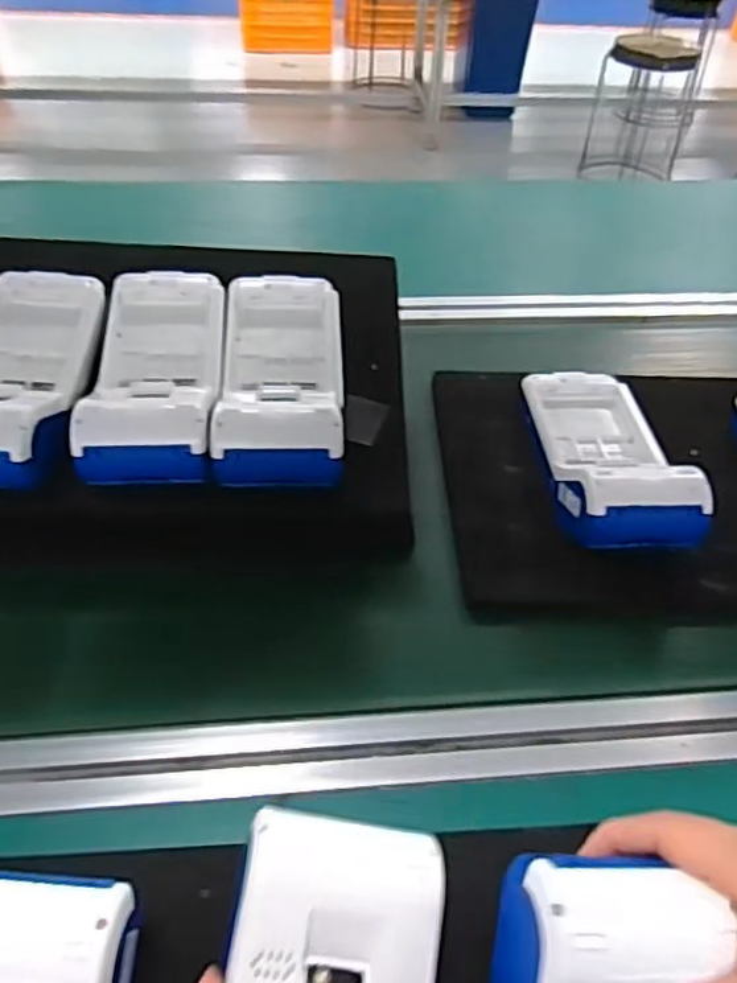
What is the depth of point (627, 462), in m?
0.516
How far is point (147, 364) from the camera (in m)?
0.493
